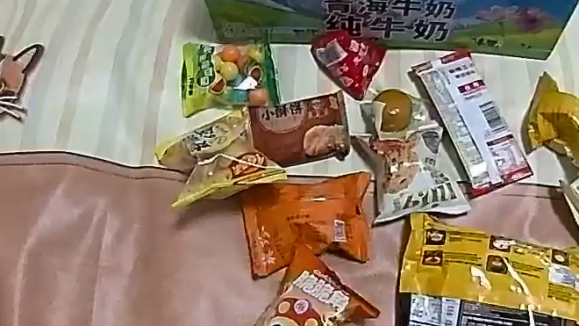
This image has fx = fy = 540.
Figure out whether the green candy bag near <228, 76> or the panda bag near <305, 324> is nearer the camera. The panda bag
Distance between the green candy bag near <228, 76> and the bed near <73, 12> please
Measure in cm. 23.8 cm
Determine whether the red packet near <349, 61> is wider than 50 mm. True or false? True
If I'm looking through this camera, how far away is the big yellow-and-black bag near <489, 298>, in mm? 507 mm
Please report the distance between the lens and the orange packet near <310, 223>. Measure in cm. 52.8 cm
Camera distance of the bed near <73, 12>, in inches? 23.4 in
